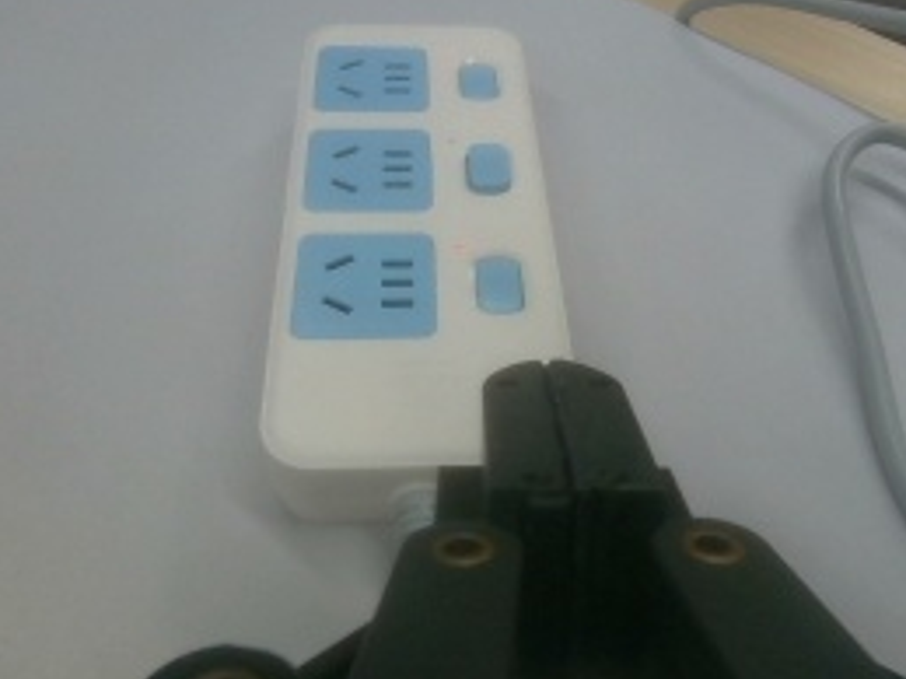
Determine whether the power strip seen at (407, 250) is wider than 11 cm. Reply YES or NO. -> NO
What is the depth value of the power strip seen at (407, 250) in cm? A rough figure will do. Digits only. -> 19
